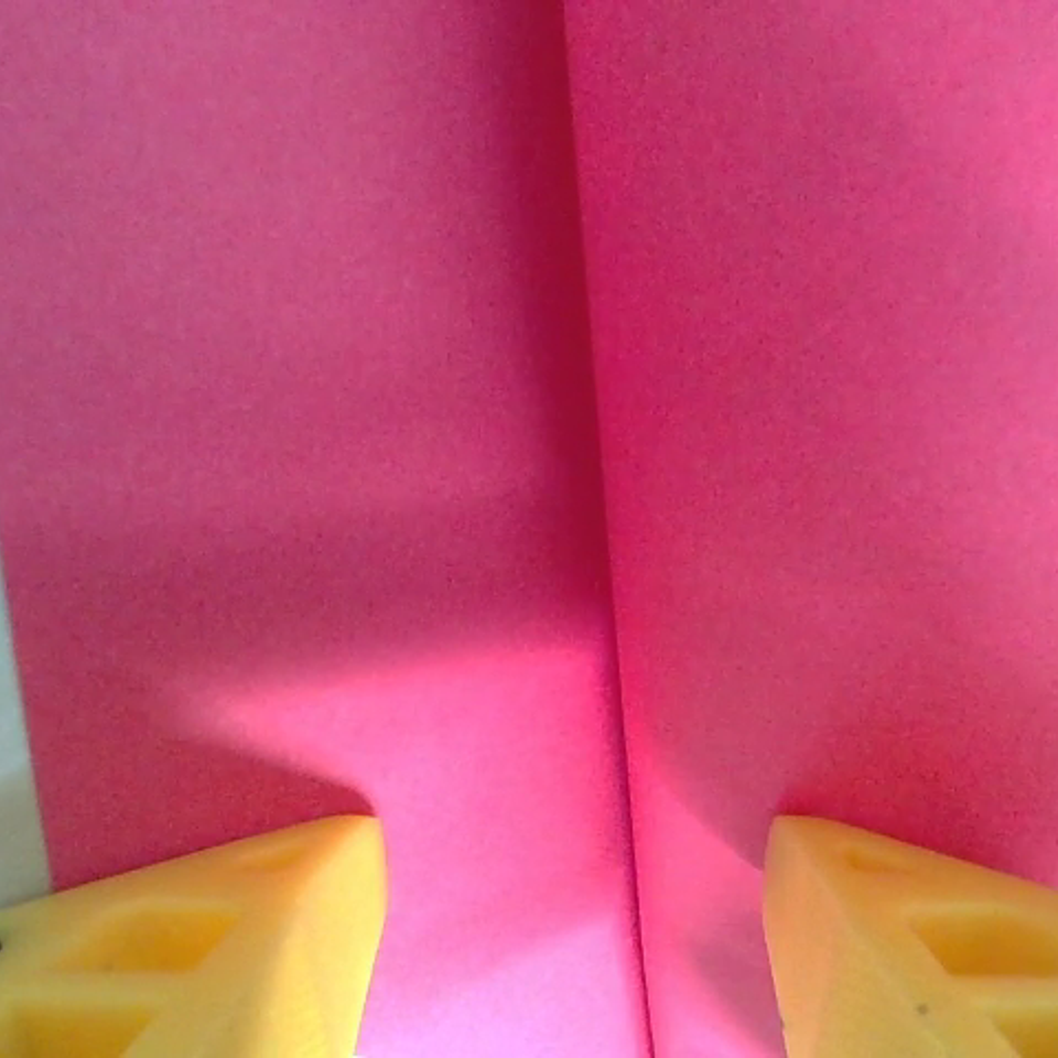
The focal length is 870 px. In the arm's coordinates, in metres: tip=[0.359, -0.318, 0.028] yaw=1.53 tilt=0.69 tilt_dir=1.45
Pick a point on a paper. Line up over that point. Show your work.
Paper: at (289, 439)
Spot straight below the gripper: (534, 818)
Error right in the picture ≈ -0.019 m
Error up in the picture ≈ 0.049 m
Picture right, in the arm's axes = (cos(yaw), sin(yaw)) = (cos(1.53), sin(1.53)) = (0.041, 0.999)
Picture up, in the arm's axes = (-sin(yaw), cos(yaw)) = (-0.999, 0.041)
Move = error right · picture right + error up · picture up = -0.019 · (0.041, 0.999) + 0.049 · (-0.999, 0.041) = (-0.050, -0.017) m
Target = tip + move = (0.359, -0.318) + (-0.050, -0.017) = (0.309, -0.335) m
Length of the move = √((-0.050)² + (-0.017)²) = 0.053 m
Lined up before moving (within 0.02 m)? 0.053 ≥ 0.02, so no
